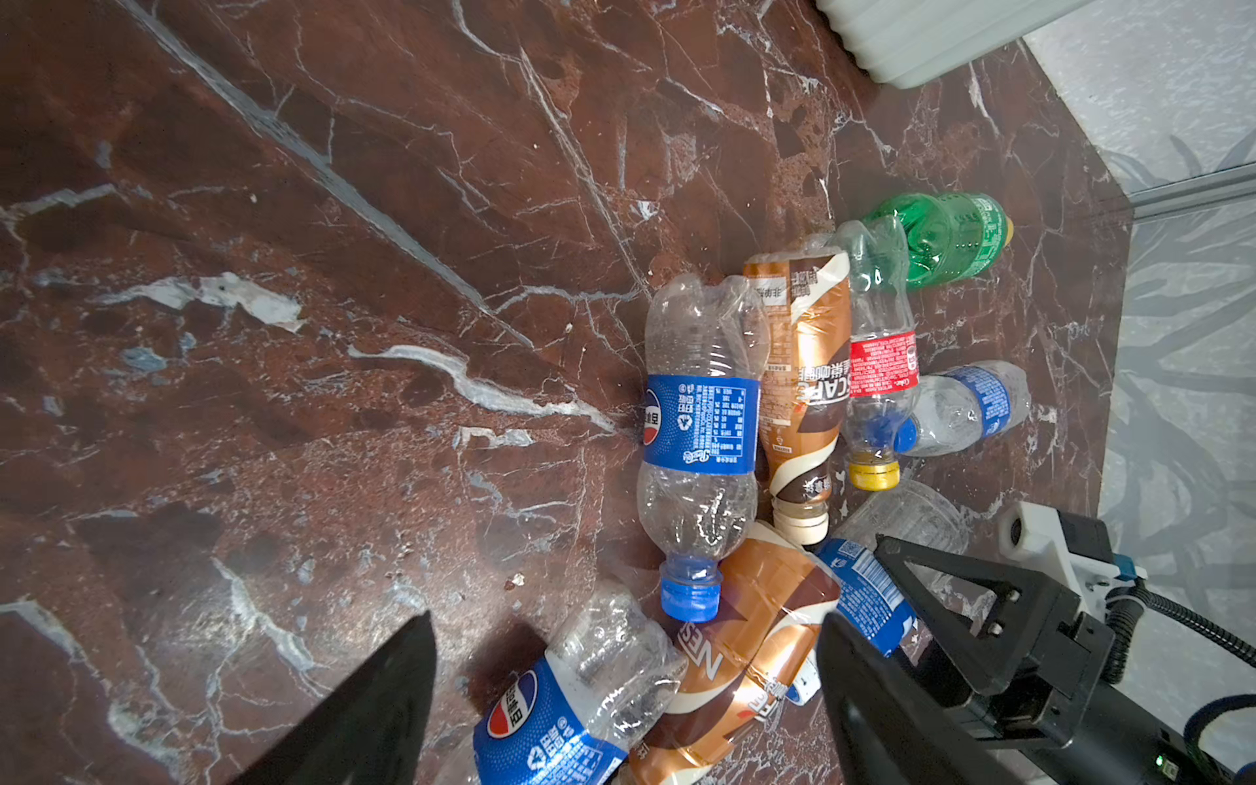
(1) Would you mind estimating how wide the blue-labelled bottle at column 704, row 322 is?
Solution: 5.2cm.
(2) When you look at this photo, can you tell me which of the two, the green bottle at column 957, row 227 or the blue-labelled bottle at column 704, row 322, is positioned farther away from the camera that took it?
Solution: The green bottle.
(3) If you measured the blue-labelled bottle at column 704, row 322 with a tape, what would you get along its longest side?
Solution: 15.3cm.
